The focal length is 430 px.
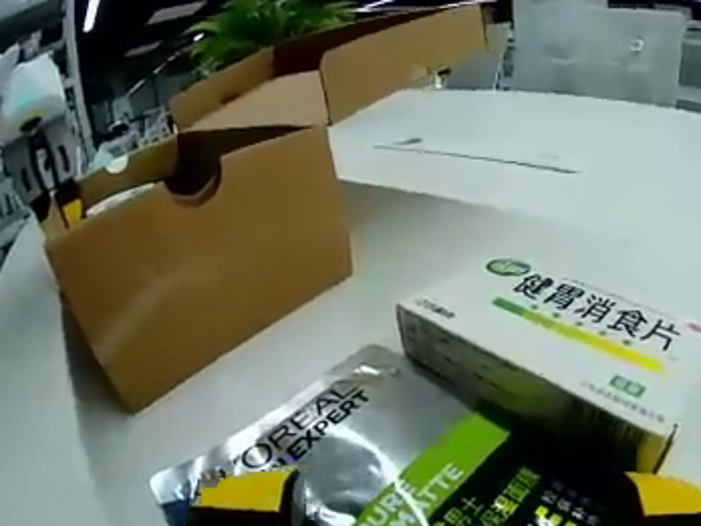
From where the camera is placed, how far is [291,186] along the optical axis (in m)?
0.21

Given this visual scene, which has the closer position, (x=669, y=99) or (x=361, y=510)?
(x=361, y=510)

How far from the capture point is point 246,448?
5.81 inches

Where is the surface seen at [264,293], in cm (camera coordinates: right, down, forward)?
(-4.5, 1.5, 22.1)

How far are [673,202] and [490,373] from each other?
27.1 centimetres

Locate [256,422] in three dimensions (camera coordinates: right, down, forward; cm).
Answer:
(-4.0, 6.2, 16.1)

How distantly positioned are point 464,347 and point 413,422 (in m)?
0.03

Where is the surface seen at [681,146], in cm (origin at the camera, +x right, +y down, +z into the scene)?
(42.2, -16.5, 41.7)

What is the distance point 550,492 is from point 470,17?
28.9 centimetres

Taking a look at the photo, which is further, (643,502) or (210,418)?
(210,418)

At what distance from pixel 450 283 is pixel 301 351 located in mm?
80

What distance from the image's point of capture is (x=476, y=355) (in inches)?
5.41

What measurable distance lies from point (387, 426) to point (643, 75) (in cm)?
106.6

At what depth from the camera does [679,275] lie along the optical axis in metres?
0.19

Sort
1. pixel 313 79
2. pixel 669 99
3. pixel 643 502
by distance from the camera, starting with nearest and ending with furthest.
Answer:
1. pixel 643 502
2. pixel 313 79
3. pixel 669 99

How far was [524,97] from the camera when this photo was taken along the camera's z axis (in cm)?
89.8

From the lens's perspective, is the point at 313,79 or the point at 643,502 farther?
the point at 313,79

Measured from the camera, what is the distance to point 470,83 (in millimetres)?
1866

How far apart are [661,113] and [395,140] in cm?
53.2

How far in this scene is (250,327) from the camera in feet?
0.72

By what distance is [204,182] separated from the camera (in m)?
0.44

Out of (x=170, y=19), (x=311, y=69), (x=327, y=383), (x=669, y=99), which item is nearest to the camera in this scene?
(x=327, y=383)

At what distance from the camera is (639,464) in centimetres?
9.5
